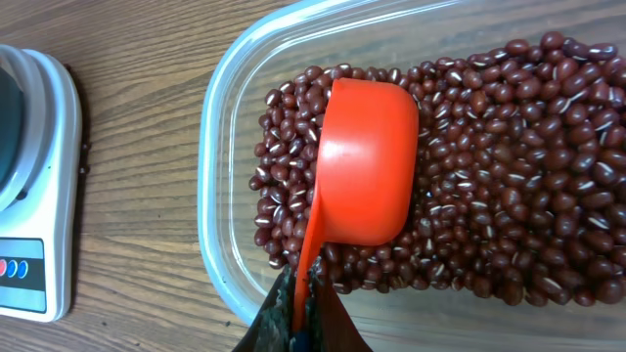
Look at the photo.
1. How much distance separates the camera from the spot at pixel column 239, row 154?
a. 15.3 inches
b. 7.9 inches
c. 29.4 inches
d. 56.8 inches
b
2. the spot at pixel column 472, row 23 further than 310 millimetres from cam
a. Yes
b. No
b
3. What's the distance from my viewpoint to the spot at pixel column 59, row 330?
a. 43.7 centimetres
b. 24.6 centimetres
b
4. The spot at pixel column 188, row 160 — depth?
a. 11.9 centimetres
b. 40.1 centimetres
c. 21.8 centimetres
c
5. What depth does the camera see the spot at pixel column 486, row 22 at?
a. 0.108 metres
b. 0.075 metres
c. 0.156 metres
c
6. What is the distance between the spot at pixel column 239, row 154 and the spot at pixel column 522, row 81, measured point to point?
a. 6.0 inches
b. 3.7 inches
a
